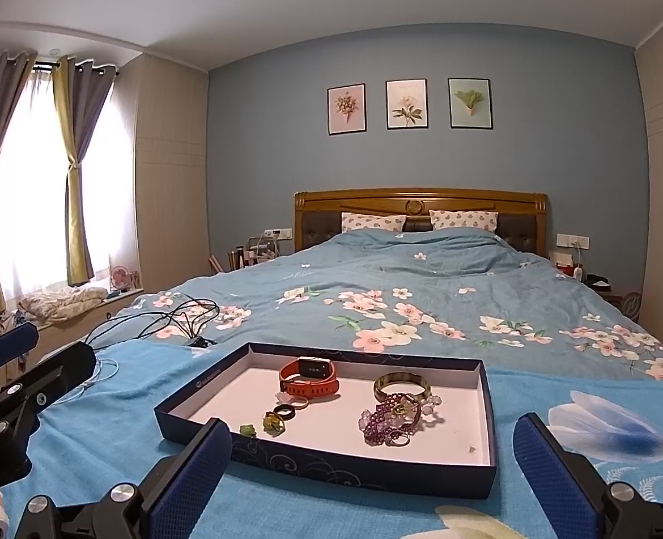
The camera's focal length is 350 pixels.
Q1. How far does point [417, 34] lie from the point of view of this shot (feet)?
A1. 7.1ft

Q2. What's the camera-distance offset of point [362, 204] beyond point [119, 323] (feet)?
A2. 4.8ft

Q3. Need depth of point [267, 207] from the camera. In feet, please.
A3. 9.3ft

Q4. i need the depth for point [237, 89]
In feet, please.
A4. 9.1ft

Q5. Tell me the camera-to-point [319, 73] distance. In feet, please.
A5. 8.1ft

